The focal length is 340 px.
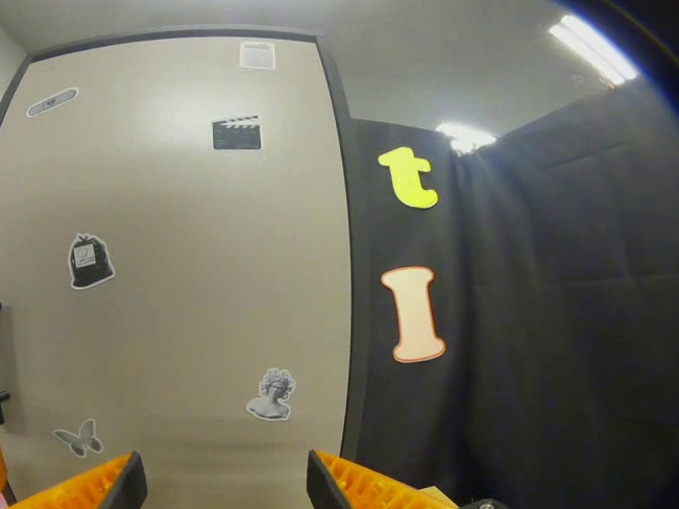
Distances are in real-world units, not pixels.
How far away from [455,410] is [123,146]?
37.78 inches

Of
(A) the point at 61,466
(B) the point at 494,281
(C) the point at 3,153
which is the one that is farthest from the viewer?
(B) the point at 494,281

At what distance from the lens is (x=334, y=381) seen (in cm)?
28.1

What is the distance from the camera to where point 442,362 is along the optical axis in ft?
2.844

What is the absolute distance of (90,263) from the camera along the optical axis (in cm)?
23.0

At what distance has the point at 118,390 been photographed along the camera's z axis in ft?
0.713

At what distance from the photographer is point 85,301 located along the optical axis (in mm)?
222

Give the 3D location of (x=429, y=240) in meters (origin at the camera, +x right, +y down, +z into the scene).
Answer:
(0.283, -0.056, 1.010)

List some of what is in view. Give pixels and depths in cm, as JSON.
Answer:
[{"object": "door", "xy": [172, 320], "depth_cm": 24.6}]

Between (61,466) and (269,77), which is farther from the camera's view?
(269,77)

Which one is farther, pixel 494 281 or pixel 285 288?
pixel 494 281

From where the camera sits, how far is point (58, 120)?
0.243 metres

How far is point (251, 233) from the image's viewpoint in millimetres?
281

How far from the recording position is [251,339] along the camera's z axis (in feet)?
0.868

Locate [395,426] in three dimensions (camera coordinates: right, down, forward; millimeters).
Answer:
(220, 584, 911)

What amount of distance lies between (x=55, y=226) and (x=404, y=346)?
0.946 meters

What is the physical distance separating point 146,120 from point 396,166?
1033 mm

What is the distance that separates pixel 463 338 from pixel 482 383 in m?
0.147
